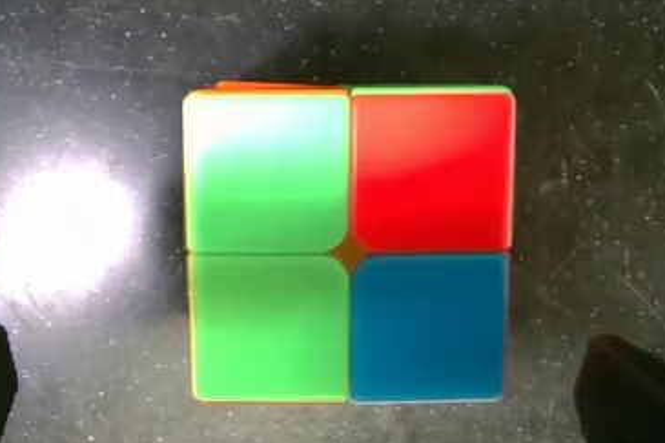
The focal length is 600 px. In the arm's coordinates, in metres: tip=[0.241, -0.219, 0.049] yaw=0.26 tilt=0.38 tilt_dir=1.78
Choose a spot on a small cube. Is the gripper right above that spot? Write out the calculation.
Small cube: pixel (348, 241)
Where the gripper would land: (297, 340)
Offset right in the picture ≈ 0.007 m
Offset up in the picture ≈ 0.018 m
Picture right, in the arm's axes = (cos(yaw), sin(yaw)) = (cos(0.26), sin(0.26)) = (0.966, 0.257)
Picture up, in the arm's axes = (-sin(yaw), cos(yaw)) = (-0.257, 0.966)
Move = offset right × picture right + offset up × picture up = 0.007 × (0.966, 0.257) + 0.018 × (-0.257, 0.966) = (0.002, 0.019) m
Target = tip + move = (0.241, -0.219) + (0.002, 0.019) = (0.243, -0.200) m
Distance to move = √(0.002² + 0.019²) = 0.019 m
Lined up (within 0.02 m)? 0.019 < 0.02, so yes
